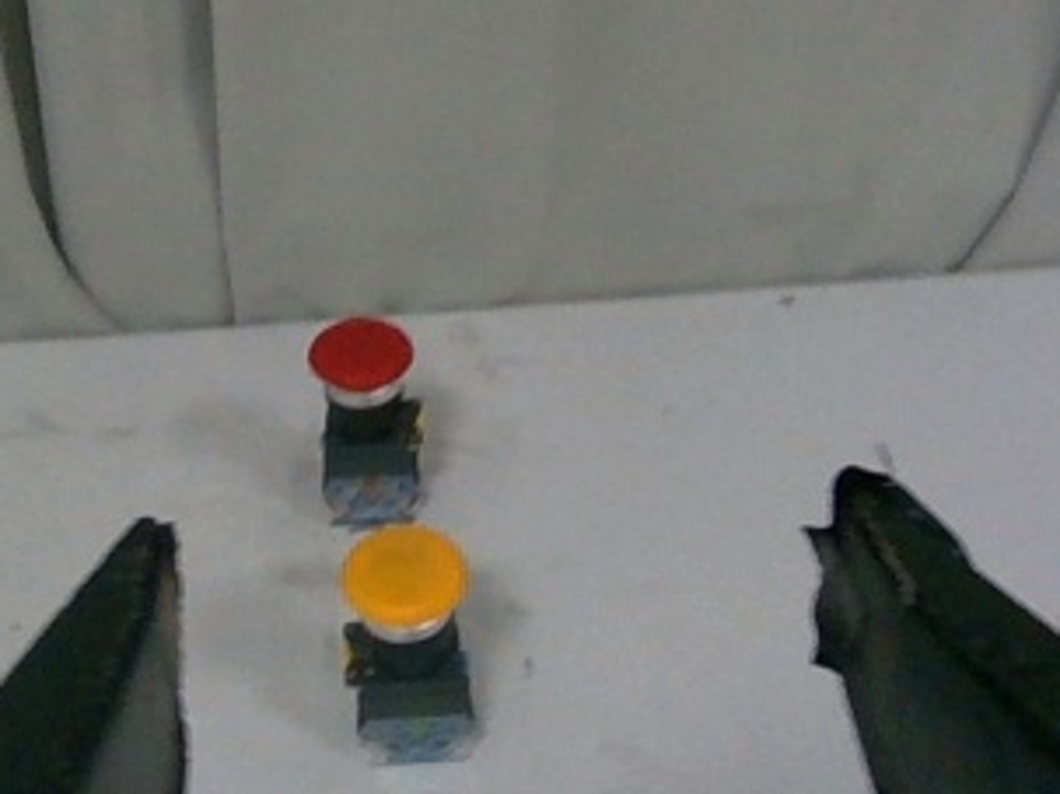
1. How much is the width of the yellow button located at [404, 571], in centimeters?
3.6 centimeters
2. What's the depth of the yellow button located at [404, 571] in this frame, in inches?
16.1 inches
